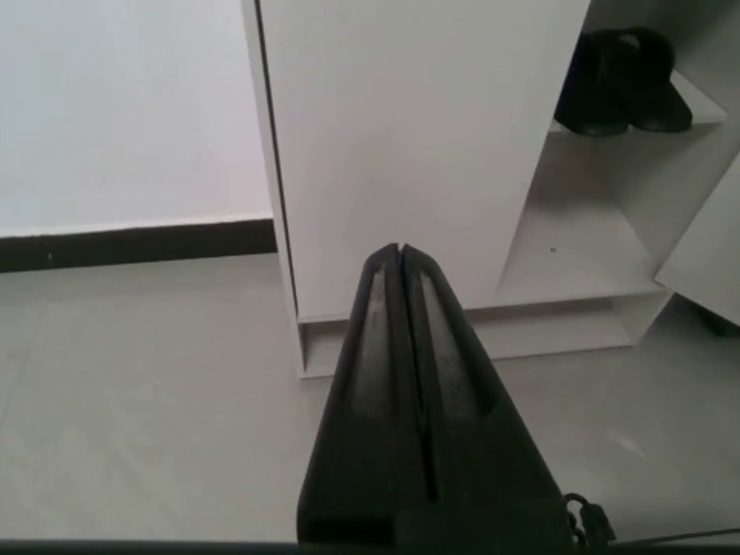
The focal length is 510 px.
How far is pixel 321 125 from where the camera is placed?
0.347m

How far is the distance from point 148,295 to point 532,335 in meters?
0.496

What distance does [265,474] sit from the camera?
0.526 meters

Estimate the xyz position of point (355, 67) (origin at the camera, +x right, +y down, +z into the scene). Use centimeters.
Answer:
(-0.9, -13.4, 32.1)

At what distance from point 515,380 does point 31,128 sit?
2.041ft

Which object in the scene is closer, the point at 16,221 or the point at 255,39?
the point at 255,39

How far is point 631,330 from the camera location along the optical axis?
639 millimetres

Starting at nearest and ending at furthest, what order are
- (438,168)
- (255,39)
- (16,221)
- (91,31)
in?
(255,39), (438,168), (91,31), (16,221)

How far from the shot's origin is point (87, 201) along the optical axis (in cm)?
61.3

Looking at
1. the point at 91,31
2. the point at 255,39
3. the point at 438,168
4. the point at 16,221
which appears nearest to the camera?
the point at 255,39

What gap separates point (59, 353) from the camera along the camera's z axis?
602 millimetres

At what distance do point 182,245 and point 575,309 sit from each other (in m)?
0.523

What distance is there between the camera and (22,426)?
1.804ft

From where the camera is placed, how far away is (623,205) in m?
0.624

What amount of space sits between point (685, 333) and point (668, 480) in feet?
0.673

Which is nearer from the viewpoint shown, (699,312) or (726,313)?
(726,313)

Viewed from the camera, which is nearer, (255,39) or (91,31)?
(255,39)

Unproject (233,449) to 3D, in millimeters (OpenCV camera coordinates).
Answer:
(-148, 186, 541)

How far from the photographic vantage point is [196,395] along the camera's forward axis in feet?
1.892

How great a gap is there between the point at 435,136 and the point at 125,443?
45.8 cm

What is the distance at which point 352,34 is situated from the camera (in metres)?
0.307

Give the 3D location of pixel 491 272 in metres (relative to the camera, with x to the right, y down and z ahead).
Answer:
(0.117, -0.005, 0.492)

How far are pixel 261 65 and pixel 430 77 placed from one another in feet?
0.363
